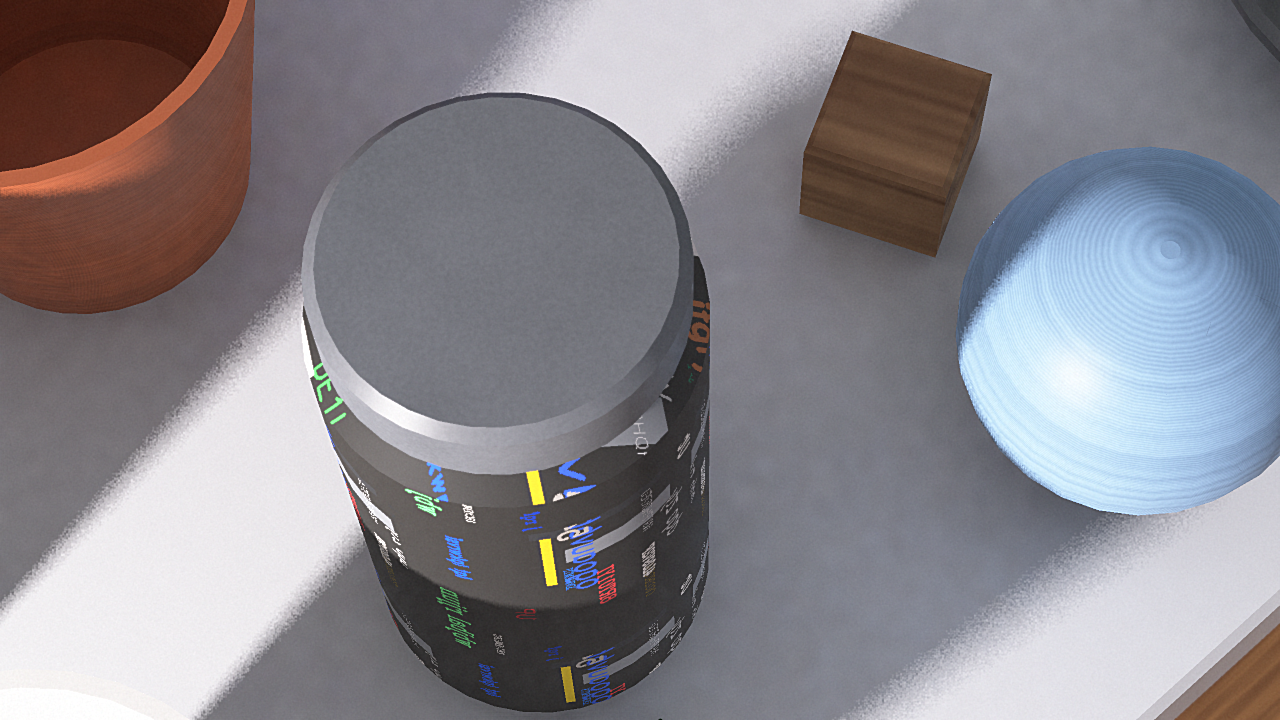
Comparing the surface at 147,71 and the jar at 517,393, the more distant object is the surface at 147,71.
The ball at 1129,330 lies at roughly 45.2 centimeters from the camera.
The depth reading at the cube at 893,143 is 50.6 centimeters.
